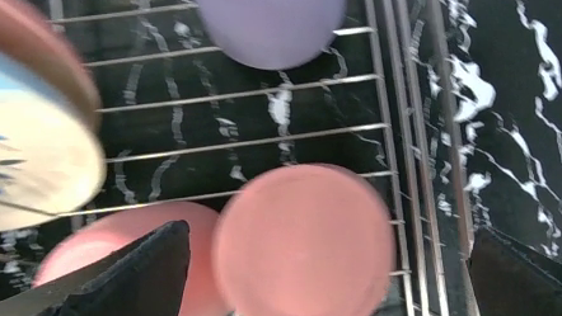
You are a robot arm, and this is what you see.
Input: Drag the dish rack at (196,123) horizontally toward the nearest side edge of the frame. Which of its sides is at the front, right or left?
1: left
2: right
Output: 1
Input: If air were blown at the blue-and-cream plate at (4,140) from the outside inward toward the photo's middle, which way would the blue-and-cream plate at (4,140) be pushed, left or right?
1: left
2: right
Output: 2
